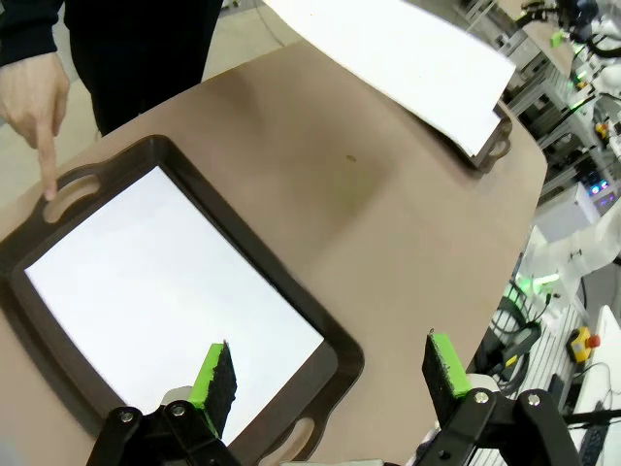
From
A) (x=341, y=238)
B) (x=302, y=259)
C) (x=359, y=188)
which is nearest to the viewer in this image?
(x=302, y=259)

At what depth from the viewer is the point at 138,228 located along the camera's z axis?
37.3cm

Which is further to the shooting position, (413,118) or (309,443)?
(413,118)

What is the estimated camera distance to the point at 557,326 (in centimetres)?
84.0

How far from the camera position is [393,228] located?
1.703ft

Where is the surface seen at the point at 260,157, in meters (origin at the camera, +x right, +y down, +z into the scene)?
(-0.069, -0.110, 0.477)

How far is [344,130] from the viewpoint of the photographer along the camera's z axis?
55.6cm

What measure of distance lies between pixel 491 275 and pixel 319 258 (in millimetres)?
337

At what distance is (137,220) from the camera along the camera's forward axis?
37.6 centimetres

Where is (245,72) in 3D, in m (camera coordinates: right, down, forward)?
(-0.106, -0.271, 0.529)

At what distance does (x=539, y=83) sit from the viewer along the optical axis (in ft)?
5.726

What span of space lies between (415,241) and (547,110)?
2.393 metres

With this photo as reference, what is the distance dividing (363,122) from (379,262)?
0.820ft

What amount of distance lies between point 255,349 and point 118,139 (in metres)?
0.322

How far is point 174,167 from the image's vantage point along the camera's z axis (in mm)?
409

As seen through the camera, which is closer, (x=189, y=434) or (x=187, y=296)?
(x=189, y=434)

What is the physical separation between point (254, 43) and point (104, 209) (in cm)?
181.1

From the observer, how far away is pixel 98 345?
1.023ft

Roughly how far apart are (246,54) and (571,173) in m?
2.223

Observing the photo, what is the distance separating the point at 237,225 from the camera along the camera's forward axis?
406mm

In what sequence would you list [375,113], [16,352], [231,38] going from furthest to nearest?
1. [231,38]
2. [375,113]
3. [16,352]

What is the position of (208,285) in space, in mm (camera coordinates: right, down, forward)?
(-115, 55, 383)
